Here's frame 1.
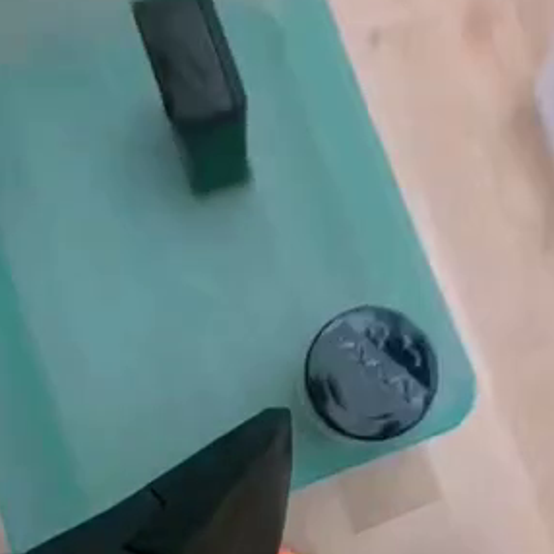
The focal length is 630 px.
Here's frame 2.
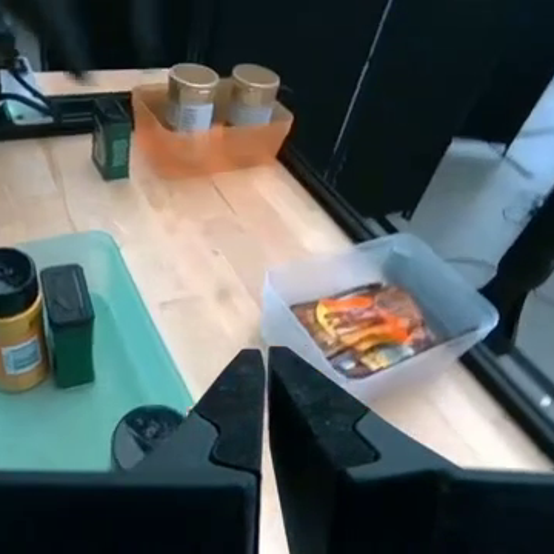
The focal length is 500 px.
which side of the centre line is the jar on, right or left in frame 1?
Right
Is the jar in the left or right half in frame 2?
Left
